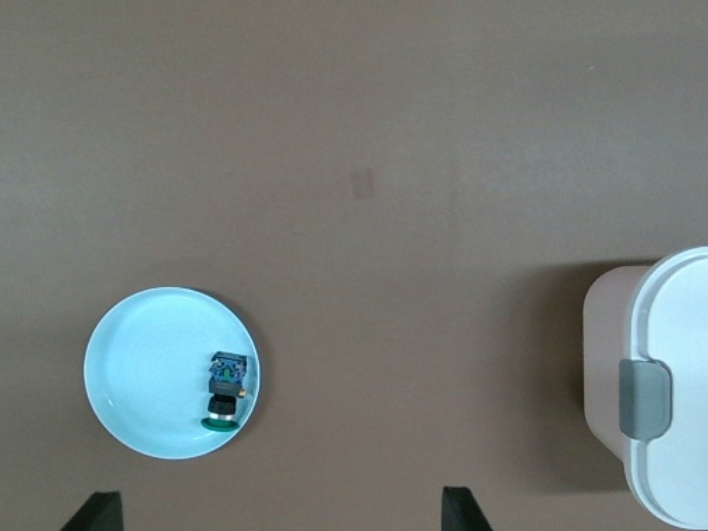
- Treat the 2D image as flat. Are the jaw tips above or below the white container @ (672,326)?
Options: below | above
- below
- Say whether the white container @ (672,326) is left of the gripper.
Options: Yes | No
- No
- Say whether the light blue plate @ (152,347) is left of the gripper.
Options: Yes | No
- Yes
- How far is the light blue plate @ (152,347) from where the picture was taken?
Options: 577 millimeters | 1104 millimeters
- 577 millimeters
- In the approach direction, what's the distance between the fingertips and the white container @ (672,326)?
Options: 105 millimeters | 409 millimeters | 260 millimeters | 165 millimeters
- 260 millimeters
